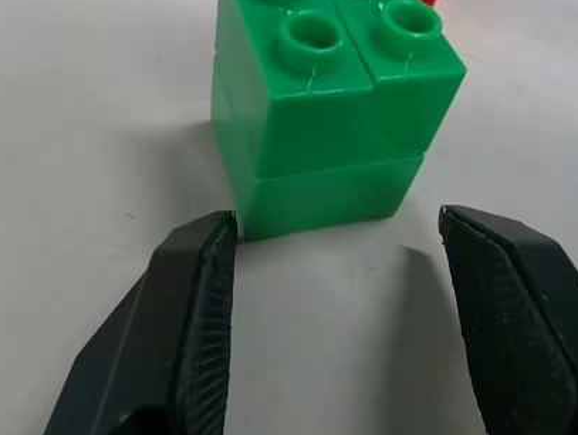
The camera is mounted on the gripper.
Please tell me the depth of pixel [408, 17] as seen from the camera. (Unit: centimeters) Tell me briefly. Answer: Estimated at 9.1 cm.
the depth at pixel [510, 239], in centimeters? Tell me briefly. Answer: Looks like 8.3 cm.
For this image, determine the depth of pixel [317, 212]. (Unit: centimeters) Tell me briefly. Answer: About 9.7 cm.
